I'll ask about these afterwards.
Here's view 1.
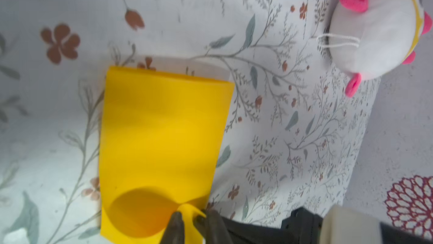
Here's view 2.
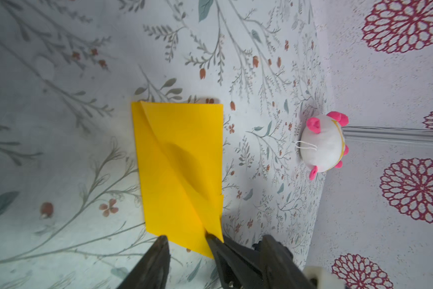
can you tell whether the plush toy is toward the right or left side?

right

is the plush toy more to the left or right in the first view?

right

